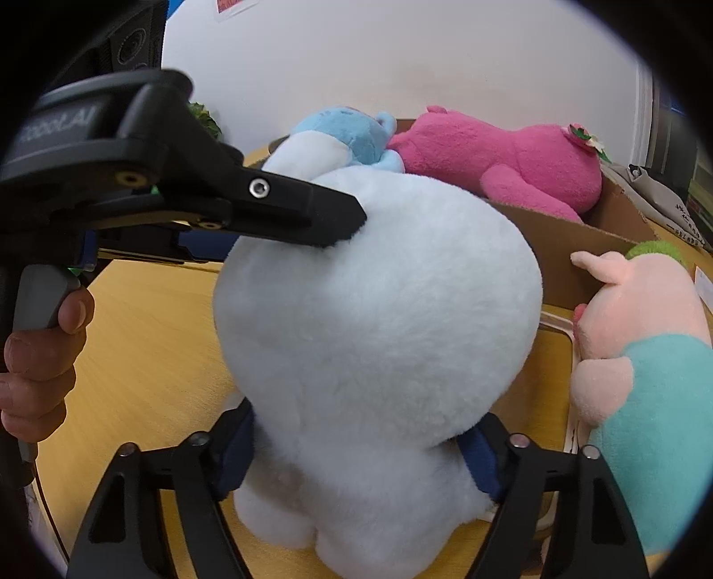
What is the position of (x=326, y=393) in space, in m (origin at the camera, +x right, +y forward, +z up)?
(-0.010, 0.081, -0.026)

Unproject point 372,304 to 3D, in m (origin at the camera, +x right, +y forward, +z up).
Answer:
(0.004, 0.079, 0.001)

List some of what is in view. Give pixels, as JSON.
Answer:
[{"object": "pig toy", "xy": [646, 356]}]

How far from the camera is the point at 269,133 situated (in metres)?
0.92

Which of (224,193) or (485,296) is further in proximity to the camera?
(485,296)

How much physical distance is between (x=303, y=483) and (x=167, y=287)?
1.050 ft

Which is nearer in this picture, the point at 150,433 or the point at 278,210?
the point at 278,210

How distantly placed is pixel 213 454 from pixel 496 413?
153 millimetres

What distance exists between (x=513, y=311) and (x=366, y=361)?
1.89 inches

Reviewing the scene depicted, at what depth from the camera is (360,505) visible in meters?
0.07

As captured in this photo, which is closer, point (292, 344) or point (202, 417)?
point (292, 344)

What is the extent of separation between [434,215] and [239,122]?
4.071 ft

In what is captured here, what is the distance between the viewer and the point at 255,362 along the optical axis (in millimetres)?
89

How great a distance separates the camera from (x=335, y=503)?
0.08 m

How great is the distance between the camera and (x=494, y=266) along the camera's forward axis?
7.9 centimetres

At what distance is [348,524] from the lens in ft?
0.24

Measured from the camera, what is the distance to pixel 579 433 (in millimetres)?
120

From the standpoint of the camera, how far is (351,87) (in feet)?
2.30
